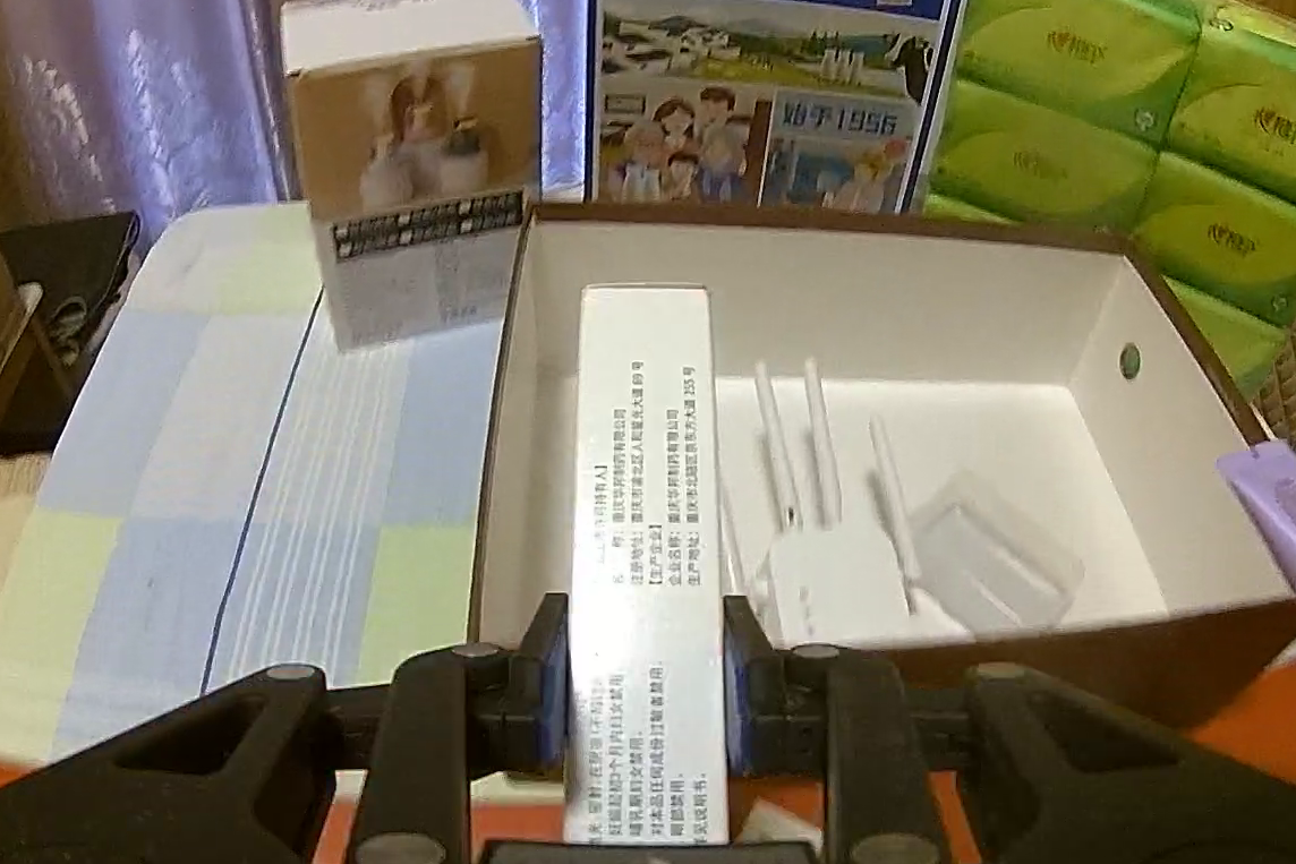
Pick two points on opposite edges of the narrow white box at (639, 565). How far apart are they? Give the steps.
Real size ≈ 2.4 cm
Edge pixels: (571, 564), (719, 567)
Apparent size = √((719 − 571)² + (567 − 564)²) = 148 px
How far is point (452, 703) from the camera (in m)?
0.091
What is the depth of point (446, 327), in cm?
51.0
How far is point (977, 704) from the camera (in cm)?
9.0
